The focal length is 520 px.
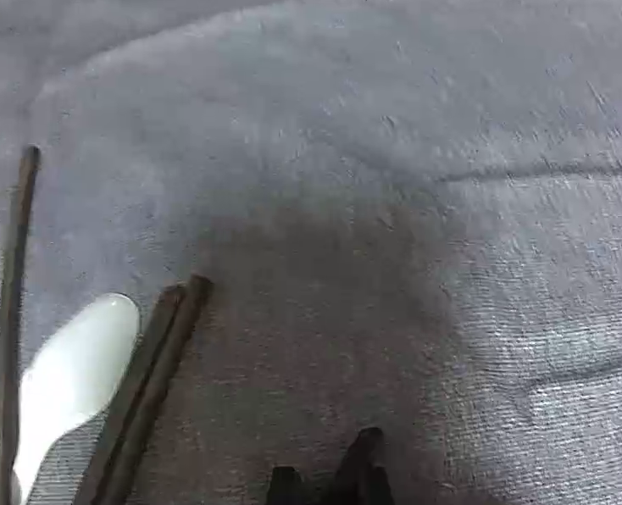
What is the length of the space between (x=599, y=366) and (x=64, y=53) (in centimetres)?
23.5

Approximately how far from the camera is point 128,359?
0.133 meters

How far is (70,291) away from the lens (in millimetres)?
145

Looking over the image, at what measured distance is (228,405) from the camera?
124 millimetres

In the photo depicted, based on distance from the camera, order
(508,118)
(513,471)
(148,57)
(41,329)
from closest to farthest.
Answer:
1. (513,471)
2. (41,329)
3. (508,118)
4. (148,57)

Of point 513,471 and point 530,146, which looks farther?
point 530,146

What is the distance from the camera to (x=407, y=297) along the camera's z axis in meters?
0.134

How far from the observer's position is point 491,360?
12.4cm

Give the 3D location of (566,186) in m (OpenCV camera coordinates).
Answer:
(0.078, -0.023, 0.146)

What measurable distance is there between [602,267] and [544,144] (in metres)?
0.045

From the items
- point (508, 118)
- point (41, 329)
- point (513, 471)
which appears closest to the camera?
point (513, 471)

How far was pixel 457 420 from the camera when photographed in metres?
0.118

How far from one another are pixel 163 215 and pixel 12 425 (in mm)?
77

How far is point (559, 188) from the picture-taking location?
0.480 ft

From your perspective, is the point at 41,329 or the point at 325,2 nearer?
the point at 41,329

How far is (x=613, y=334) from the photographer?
0.123m

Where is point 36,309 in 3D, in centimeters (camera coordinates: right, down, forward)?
(-8.4, 1.4, 14.3)

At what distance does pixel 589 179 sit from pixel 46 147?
0.187 m

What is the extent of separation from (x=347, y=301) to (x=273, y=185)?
4.3 cm

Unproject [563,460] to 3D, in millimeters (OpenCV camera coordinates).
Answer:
(63, 49, 110)

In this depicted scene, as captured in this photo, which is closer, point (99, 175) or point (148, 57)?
point (99, 175)

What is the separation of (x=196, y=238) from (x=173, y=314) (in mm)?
24

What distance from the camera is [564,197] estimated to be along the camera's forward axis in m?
0.145
